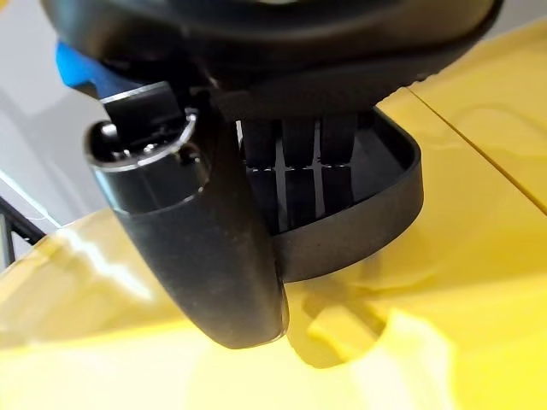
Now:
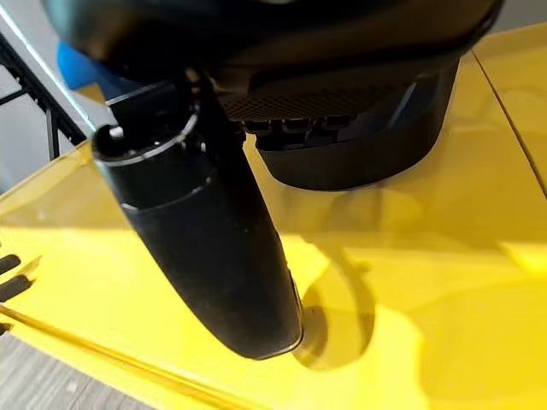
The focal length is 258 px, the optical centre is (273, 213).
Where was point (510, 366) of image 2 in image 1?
[538, 386]
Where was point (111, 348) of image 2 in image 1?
out of view
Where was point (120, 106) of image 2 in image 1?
on the gripper
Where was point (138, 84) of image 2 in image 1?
on the gripper
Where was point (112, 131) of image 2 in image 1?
on the gripper
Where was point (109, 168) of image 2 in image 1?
on the gripper
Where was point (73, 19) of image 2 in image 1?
on the gripper
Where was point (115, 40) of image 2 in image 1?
on the gripper
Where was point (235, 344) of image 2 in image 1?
on the gripper
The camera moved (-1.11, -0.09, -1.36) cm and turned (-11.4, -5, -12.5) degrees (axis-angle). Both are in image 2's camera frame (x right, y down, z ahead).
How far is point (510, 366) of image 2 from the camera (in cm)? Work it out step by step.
Same point in image 1: (538, 386)
Lens distortion: too large to triangulate
Depth by eye ≈ 10.7 cm
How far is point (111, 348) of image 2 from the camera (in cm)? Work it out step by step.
Same point in image 1: out of view, so can't triangulate
Depth by eye ≈ 17.7 cm
